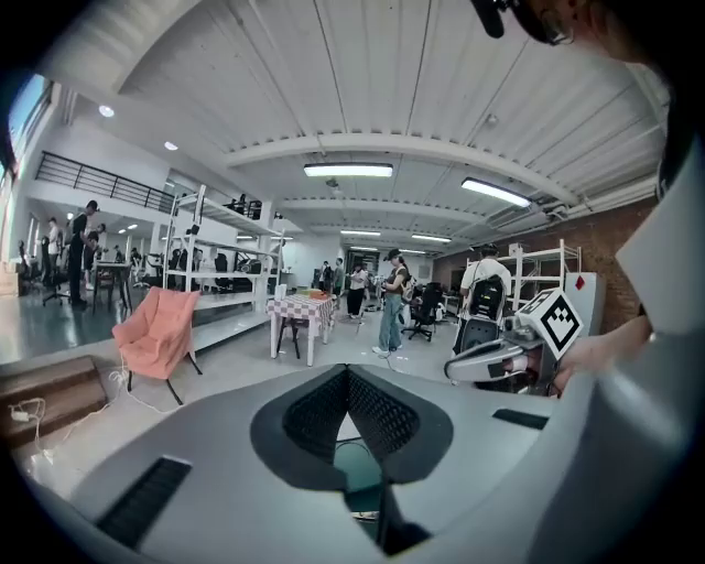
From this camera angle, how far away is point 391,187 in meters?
2.925

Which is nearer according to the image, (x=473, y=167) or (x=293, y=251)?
(x=473, y=167)

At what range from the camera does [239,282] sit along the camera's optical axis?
15.428ft

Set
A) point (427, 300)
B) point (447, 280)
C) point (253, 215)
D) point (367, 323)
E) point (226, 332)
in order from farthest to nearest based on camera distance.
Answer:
point (253, 215) → point (447, 280) → point (367, 323) → point (427, 300) → point (226, 332)

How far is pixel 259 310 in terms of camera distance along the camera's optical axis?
3410mm

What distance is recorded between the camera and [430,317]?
121.15 inches

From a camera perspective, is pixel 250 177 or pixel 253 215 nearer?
pixel 250 177

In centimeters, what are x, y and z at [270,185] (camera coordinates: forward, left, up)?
(303.5, 168.7, 205.0)

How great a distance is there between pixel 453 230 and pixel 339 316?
13.934ft

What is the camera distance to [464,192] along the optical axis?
2563 millimetres

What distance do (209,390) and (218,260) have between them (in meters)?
3.588

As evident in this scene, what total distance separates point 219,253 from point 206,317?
1.947 metres

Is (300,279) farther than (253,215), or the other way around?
(253,215)

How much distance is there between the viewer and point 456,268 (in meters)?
5.055

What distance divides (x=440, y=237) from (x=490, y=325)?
3.937m

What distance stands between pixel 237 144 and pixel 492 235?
20.992ft

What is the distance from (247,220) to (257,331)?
191.0cm

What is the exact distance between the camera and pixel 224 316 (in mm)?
2686

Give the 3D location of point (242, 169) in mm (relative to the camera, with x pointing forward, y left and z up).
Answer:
(2331, 1919, 2030)

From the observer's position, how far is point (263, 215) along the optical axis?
3.359 m

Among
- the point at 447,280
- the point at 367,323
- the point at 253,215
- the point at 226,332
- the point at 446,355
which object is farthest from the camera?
the point at 253,215

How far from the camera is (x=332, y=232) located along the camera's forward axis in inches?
197.66

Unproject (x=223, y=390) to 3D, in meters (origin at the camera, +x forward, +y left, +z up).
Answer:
(1.169, 1.192, -1.018)
